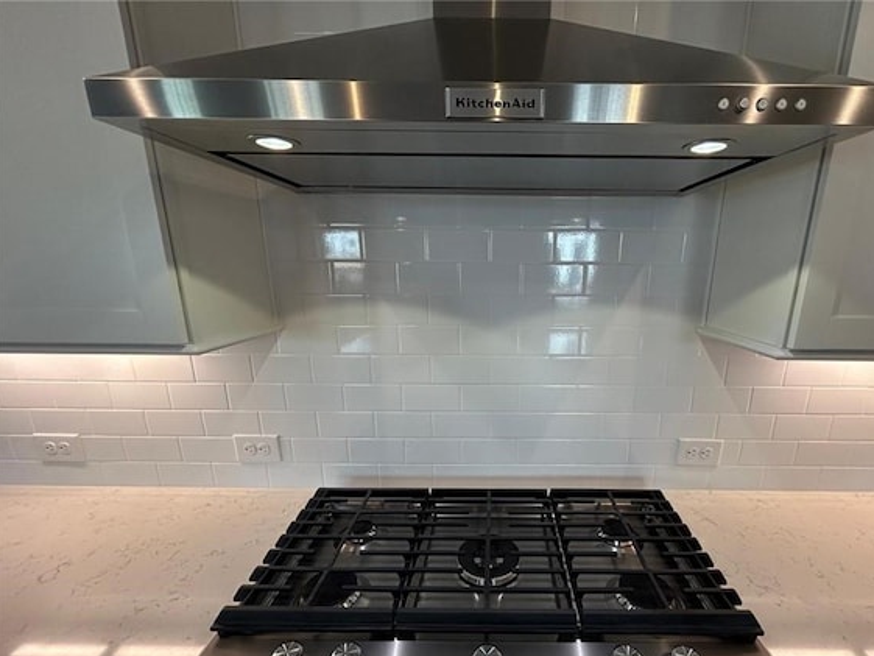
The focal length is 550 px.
Question: Range to the gas cooktop near (488,610)? Answer in centimetres. Reply in plain English.
Answer: 84.9 cm.

Question: How far into the scene is the point at (2,588), counting from the camera? Answer in centimetres. Reply in plain English.
Answer: Roughly 93.7 cm from the viewpoint.

Question: How far off is the kitchenaid logo text near (496,103) from whoever took this picture? Answer in centimetres. Reply in plain English.
Answer: Somewhere near 62.0 cm.

